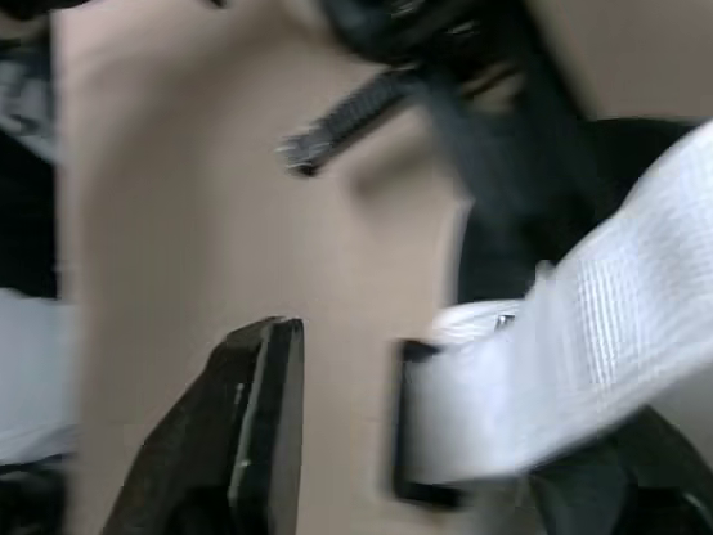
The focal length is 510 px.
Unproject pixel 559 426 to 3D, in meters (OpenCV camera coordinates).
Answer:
(0.028, 0.022, 0.068)

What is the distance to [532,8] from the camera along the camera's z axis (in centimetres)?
11.6

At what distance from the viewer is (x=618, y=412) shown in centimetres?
6.4

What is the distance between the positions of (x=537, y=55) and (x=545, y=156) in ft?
0.078

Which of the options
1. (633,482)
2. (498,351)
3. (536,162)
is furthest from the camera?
(536,162)

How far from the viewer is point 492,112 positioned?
11.7cm

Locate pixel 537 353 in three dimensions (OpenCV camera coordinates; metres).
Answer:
(0.027, 0.013, 0.074)

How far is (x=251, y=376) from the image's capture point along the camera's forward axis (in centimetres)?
6.9

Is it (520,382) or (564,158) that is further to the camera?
(564,158)

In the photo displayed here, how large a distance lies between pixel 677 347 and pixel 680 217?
1.6 centimetres

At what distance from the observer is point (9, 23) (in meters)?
0.175

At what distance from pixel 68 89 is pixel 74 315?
141mm

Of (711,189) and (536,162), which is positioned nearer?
(711,189)

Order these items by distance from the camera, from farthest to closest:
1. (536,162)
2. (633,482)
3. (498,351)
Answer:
(536,162)
(498,351)
(633,482)

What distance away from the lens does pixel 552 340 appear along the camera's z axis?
0.072 meters

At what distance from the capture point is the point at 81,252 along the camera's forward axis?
0.834 ft

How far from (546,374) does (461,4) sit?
0.265ft

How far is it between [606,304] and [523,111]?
62mm

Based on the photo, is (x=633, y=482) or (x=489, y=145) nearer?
(x=633, y=482)

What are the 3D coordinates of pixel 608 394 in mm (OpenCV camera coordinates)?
(33, 16, 64)

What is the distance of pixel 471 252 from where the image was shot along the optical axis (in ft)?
0.403

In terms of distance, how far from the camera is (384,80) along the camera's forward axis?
5.63 inches

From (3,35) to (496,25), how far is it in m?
0.171
